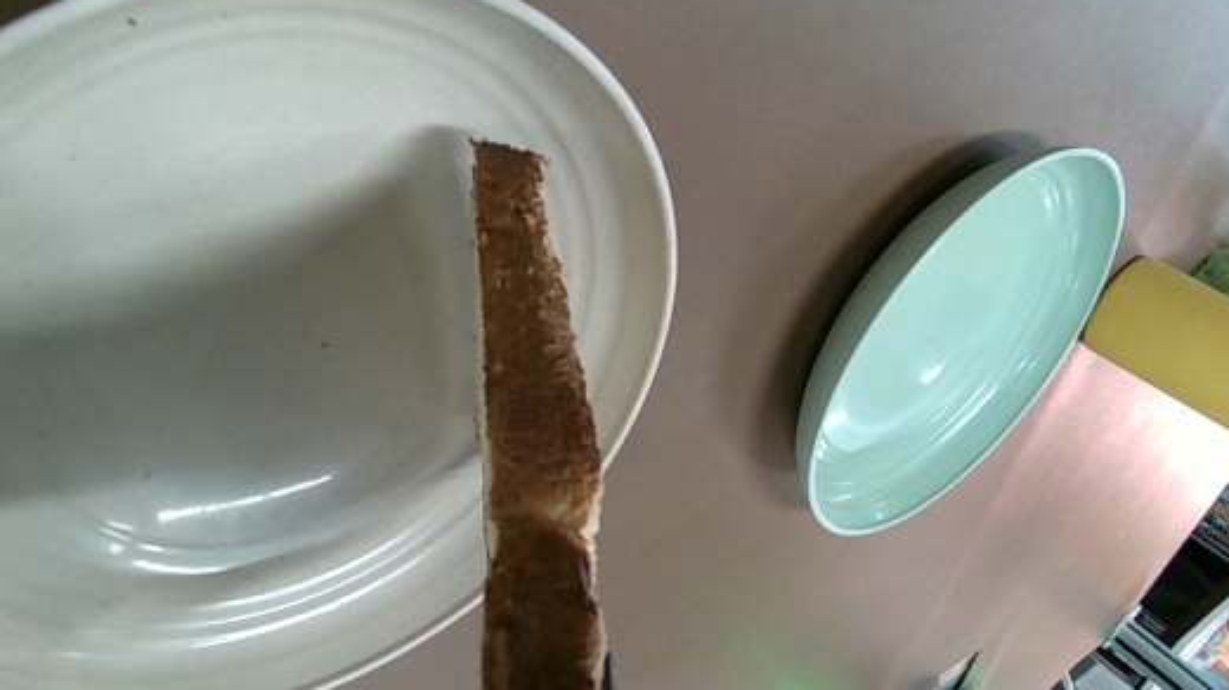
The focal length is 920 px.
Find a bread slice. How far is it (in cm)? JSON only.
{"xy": [544, 632], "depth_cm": 13.0}
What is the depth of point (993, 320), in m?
0.448
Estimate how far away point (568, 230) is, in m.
0.242
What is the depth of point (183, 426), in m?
0.203
